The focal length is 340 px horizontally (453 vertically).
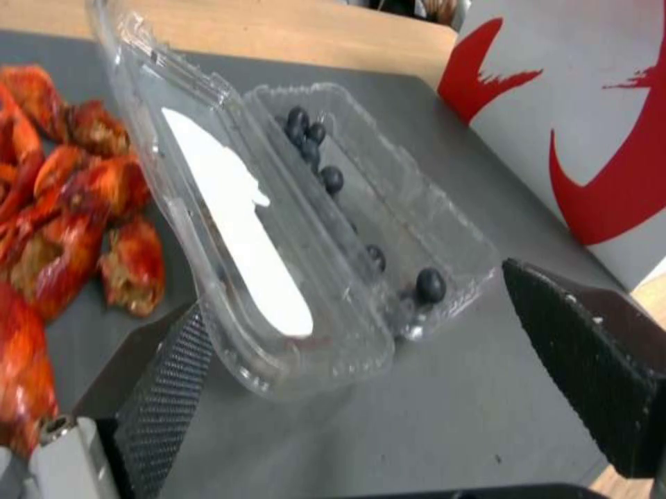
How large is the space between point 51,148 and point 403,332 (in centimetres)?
22.2

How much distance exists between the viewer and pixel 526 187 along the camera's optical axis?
38.4 centimetres

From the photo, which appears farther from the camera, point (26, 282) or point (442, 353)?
point (442, 353)

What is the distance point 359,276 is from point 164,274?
10.4cm

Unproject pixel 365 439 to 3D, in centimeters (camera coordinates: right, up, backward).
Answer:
(1.5, -6.1, -15.1)

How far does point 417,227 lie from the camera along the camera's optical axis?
260mm

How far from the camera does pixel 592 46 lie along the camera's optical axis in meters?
0.300

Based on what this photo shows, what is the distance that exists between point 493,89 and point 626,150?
14.8cm

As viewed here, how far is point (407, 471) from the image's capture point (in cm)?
14.7

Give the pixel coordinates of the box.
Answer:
[291, 229]

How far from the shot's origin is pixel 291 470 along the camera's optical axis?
136 millimetres

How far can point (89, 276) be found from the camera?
0.156 meters

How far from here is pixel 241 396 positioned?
0.481 ft

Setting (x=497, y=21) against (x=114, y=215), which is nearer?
(x=114, y=215)

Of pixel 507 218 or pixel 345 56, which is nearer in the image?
pixel 507 218

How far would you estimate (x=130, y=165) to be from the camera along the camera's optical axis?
180 mm

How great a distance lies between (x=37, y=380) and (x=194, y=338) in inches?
2.76

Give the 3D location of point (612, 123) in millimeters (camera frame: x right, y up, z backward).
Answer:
(252, 89, -299)
